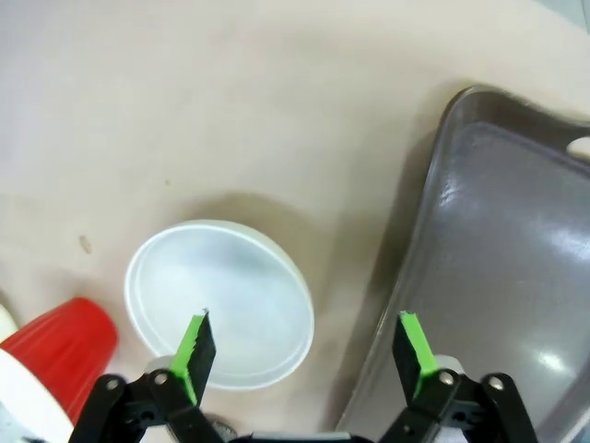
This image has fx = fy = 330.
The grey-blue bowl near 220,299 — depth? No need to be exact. 23 centimetres or so.
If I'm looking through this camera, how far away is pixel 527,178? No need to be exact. About 18 centimetres.
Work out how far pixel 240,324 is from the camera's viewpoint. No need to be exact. Roughly 24 centimetres from the viewpoint.
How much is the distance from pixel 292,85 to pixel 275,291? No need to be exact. Estimated: 13 centimetres.
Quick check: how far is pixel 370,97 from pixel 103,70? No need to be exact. Roughly 18 centimetres.
